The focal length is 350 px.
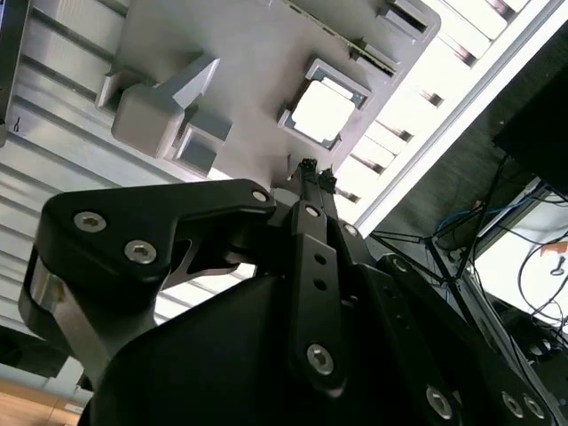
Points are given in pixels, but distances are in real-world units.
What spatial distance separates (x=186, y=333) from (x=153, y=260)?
1.7cm

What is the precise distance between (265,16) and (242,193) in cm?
21.6

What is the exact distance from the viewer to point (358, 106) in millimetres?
298

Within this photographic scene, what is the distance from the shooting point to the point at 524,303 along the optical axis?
143.9 centimetres

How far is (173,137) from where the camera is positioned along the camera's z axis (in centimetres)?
18.3

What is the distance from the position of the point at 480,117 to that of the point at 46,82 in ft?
4.084

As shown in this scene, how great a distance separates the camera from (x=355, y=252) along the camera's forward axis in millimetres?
115

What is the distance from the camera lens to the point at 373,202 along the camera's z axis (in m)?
0.369

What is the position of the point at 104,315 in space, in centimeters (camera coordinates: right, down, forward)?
(-3.5, 2.1, 6.9)

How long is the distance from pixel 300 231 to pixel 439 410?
0.186ft

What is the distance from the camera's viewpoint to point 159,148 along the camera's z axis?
181 mm

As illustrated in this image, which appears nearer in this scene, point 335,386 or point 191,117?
point 335,386

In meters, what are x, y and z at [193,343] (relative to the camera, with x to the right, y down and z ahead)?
(-0.016, 0.024, 0.063)

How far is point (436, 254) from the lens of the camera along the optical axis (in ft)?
4.074

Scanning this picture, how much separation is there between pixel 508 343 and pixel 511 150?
23.66 inches

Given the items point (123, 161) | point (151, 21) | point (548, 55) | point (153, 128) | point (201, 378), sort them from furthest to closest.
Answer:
1. point (548, 55)
2. point (123, 161)
3. point (151, 21)
4. point (153, 128)
5. point (201, 378)

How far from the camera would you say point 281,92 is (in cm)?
30.1

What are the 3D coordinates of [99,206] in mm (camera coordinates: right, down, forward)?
(-41, -1, 79)

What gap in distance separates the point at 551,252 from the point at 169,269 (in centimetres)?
159.6

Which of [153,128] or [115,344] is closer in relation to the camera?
[115,344]

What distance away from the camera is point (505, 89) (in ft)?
3.667

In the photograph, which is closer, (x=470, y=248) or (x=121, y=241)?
(x=121, y=241)

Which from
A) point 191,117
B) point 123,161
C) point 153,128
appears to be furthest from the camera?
point 123,161
